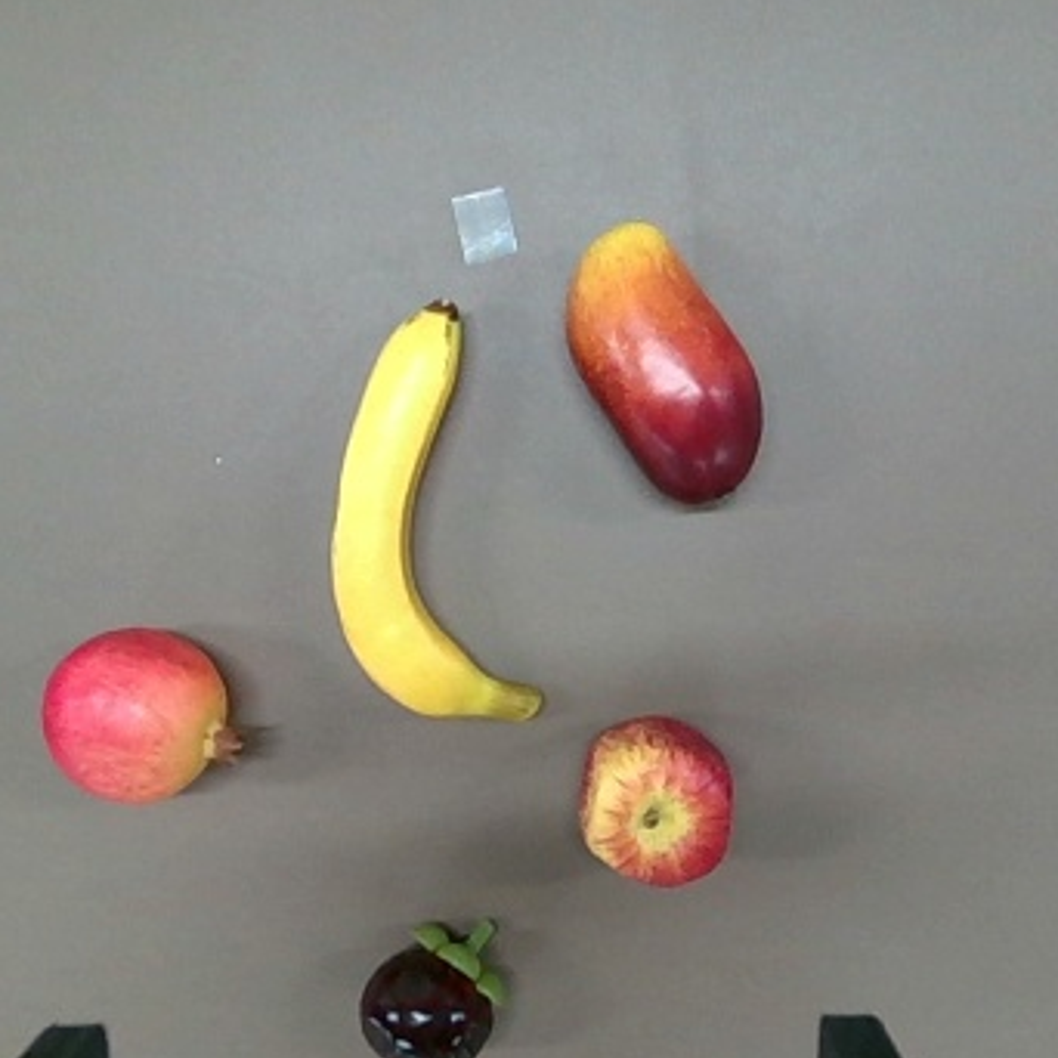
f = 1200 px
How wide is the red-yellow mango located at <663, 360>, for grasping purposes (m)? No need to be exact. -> roughly 0.06 m
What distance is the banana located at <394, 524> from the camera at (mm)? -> I'd say 523 mm.
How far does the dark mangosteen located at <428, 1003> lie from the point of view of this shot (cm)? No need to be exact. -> Depth: 54 cm.
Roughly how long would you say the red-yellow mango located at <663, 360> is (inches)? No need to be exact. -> Looks like 5 in.
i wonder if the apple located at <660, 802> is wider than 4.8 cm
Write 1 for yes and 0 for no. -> 1
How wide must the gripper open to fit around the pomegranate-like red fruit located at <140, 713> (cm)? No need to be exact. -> I'd put it at 8 cm.
